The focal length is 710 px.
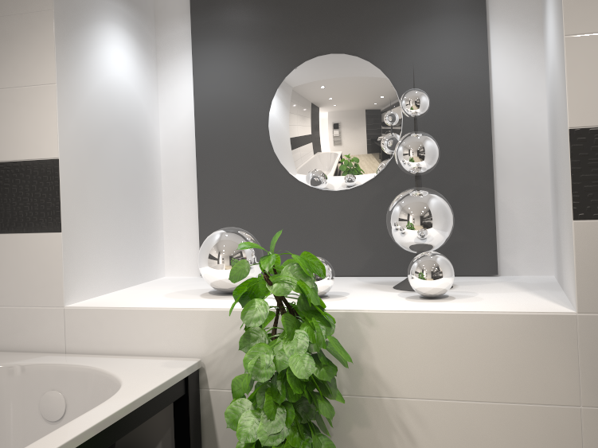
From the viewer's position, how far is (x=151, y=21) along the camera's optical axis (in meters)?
3.36

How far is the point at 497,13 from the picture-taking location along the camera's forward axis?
298 cm

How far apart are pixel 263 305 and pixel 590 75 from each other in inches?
46.9

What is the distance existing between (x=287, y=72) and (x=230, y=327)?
130 centimetres

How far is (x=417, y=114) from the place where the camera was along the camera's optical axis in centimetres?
273

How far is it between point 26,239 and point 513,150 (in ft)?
6.59

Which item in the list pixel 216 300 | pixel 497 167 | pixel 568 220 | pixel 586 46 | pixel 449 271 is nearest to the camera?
pixel 586 46

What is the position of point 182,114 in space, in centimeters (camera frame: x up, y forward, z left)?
(53, 339, 56)

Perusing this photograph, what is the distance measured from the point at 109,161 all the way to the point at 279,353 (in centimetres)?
133

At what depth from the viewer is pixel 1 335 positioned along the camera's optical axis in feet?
8.95

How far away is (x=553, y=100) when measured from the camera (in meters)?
2.58

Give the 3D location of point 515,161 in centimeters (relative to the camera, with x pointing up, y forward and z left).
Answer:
(26, 300, -91)

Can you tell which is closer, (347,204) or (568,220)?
(568,220)

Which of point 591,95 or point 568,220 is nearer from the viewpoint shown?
point 591,95

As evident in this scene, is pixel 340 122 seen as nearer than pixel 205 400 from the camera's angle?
No

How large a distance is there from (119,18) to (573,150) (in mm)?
1988

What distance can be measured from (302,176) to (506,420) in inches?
55.6

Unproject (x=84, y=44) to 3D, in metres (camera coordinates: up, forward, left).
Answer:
(0.72, 2.79, 0.87)

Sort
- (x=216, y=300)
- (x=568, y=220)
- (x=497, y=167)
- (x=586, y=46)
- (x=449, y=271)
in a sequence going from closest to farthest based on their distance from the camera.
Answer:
(x=586, y=46)
(x=568, y=220)
(x=449, y=271)
(x=216, y=300)
(x=497, y=167)

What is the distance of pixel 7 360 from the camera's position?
2570mm

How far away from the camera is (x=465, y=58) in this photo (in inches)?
118

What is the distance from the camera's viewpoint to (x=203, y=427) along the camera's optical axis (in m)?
2.52

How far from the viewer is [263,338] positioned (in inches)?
83.7
